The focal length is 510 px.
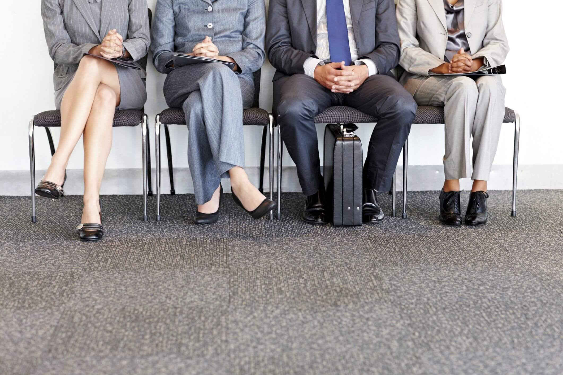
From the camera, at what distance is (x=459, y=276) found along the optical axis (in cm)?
180

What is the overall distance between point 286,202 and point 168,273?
1131 mm

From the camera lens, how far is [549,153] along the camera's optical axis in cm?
317

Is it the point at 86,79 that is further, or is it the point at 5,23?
the point at 5,23

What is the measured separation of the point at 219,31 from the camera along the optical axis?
264cm

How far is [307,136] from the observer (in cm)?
238

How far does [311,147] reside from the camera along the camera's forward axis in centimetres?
241

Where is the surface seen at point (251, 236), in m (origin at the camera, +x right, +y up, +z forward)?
(-0.13, -0.22, 2.24)

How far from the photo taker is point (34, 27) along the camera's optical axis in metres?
2.82

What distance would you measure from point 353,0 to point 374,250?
4.42 feet

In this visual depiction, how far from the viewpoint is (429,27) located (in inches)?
105

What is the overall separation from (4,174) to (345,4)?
217 cm

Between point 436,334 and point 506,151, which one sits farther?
point 506,151

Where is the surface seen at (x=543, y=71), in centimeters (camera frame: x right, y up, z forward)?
(157, 70, 304)

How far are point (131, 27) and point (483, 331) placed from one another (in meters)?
2.16

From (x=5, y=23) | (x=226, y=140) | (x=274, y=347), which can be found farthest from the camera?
(x=5, y=23)

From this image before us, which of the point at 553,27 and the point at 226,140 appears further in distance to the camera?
the point at 553,27

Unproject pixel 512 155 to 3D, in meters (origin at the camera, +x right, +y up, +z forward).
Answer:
(1.44, 0.20, 3.16)

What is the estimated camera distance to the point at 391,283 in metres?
1.74

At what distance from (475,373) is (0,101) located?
112 inches

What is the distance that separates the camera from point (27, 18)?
9.19 feet

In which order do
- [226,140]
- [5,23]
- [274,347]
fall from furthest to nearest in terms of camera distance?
[5,23]
[226,140]
[274,347]

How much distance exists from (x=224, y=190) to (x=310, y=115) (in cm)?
95
